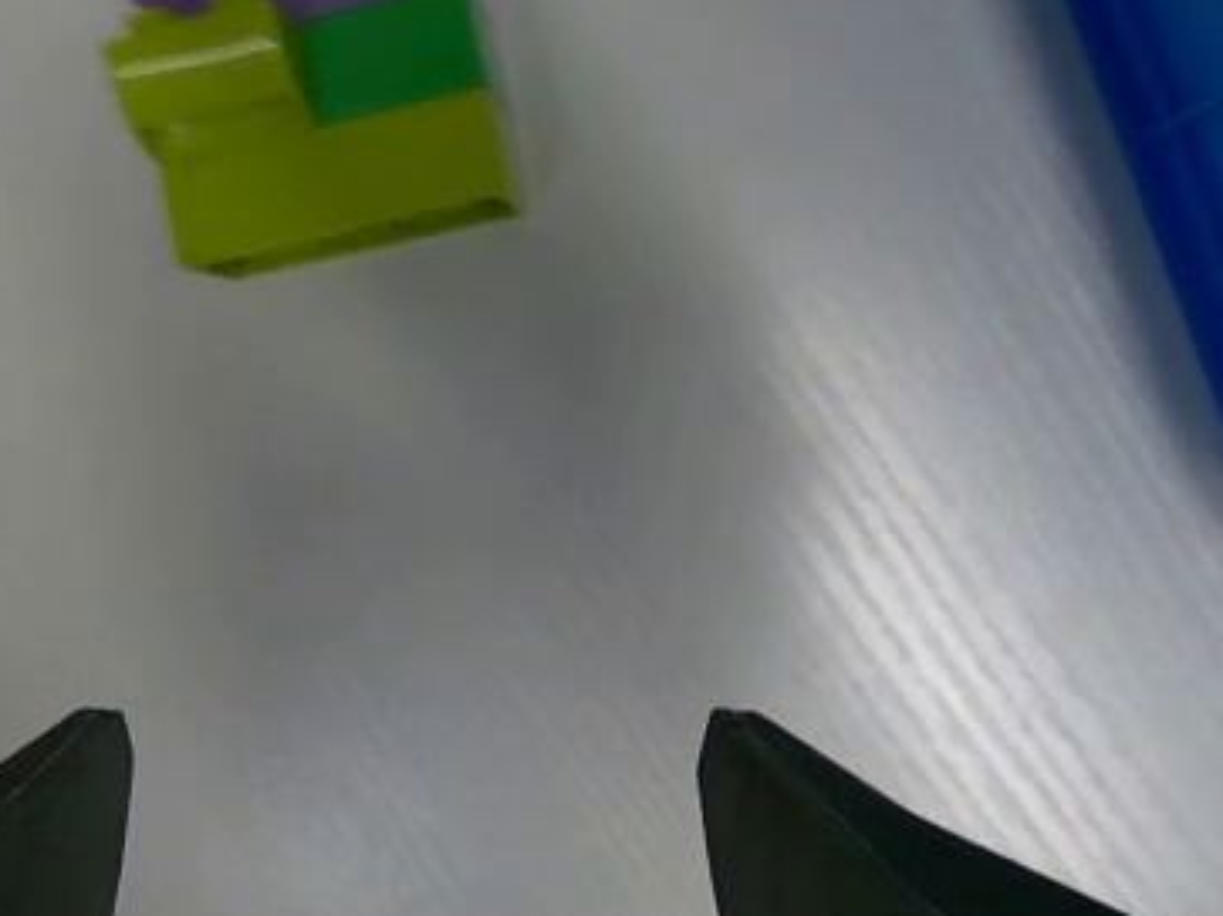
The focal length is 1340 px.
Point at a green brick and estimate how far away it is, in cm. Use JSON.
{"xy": [393, 52], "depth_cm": 23.6}
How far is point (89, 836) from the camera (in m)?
0.132
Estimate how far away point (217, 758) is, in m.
0.289
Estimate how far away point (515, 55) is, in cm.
26.1
